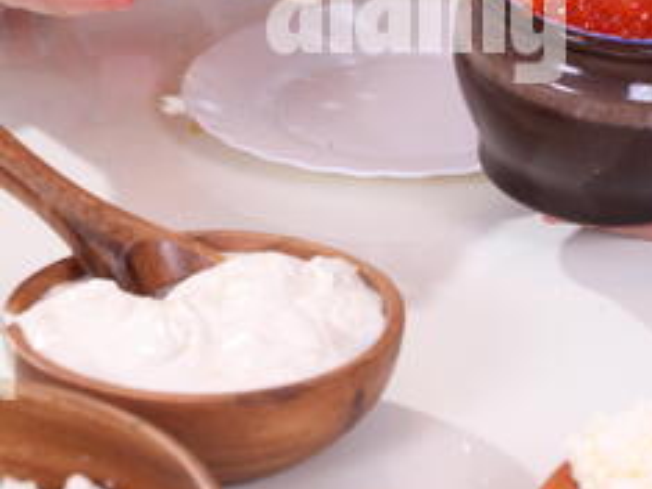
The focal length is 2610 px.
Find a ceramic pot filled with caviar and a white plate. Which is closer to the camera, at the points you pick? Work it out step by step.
Ceramic pot filled with caviar: pixel (614, 48), depth ~ 122.2 cm
White plate: pixel (334, 109), depth ~ 144.2 cm
Compare the depths: 122.2 < 144.2
Closer to the camera: ceramic pot filled with caviar
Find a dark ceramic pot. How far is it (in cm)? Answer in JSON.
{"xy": [597, 106], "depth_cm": 123.2}
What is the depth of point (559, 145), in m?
1.248
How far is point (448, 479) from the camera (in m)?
1.125
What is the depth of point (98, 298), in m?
1.126
